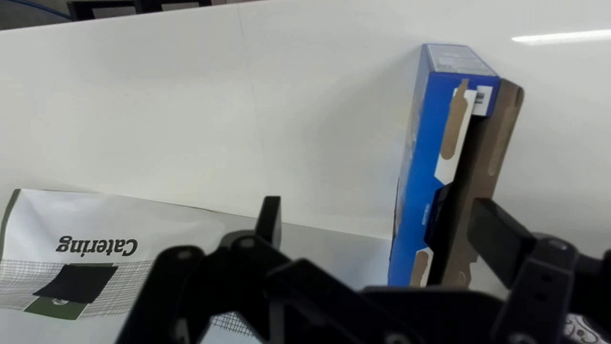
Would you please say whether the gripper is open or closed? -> It is open.
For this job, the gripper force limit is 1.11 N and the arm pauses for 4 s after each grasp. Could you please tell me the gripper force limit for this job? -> 1.11 N
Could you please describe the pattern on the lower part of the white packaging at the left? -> It has a fine grid of thin dark lines on a pale background.
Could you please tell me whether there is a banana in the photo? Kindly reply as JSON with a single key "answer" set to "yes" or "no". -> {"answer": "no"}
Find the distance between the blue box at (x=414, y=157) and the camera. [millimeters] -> 231
